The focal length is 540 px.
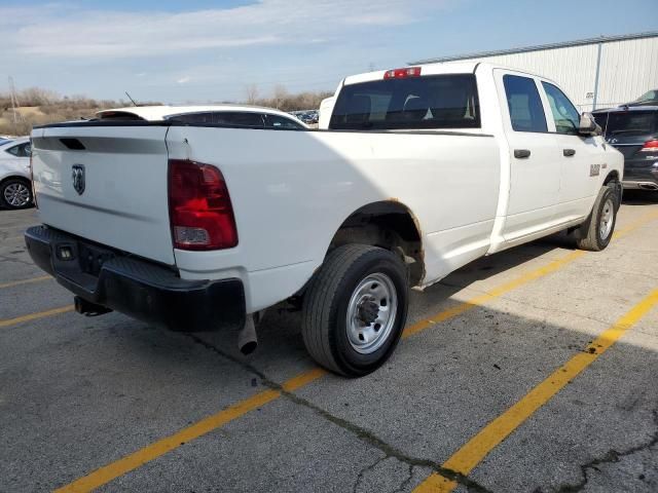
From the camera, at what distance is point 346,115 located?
520cm

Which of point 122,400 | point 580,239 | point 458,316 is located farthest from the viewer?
point 580,239

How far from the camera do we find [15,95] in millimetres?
63875

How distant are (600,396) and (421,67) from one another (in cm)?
313

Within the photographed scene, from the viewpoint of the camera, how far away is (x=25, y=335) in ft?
13.7

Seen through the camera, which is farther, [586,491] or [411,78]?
[411,78]

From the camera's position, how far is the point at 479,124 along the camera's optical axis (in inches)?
172

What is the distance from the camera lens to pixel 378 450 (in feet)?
8.71

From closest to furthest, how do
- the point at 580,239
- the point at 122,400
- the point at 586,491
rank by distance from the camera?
1. the point at 586,491
2. the point at 122,400
3. the point at 580,239

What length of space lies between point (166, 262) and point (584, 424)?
7.61ft

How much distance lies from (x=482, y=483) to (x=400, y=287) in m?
1.34

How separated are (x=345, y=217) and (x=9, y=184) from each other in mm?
11385

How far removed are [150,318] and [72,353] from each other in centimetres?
160

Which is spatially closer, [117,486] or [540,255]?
[117,486]

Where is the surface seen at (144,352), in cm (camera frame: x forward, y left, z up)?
(382, 131, -76)

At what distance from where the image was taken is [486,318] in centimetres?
435

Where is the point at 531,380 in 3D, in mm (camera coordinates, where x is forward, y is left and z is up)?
(3322, -1249, -829)

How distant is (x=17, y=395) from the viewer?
324 cm

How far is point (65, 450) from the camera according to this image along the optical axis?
8.86 feet

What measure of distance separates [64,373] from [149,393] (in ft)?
2.34

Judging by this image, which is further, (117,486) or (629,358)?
(629,358)

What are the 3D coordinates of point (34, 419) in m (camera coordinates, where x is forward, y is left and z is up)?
(2.98, 1.63, -0.96)

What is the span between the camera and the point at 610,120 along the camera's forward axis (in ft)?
33.9
